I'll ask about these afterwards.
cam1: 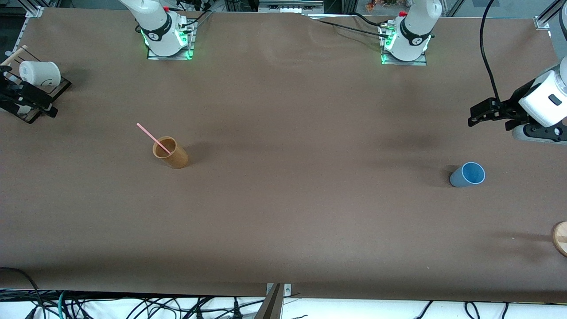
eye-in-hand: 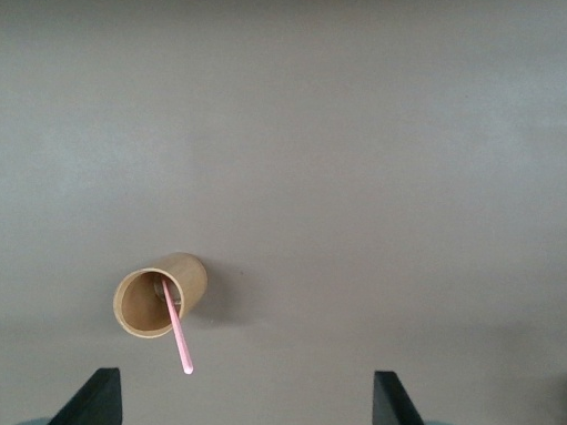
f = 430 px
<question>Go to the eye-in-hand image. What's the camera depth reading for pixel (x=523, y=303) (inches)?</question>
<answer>23.0</answer>
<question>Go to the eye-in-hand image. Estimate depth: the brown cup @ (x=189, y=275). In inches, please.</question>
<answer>20.9</answer>
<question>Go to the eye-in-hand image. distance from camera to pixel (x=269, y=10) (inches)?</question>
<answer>22.6</answer>
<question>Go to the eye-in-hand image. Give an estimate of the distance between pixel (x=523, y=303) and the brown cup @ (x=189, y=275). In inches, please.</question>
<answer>17.9</answer>
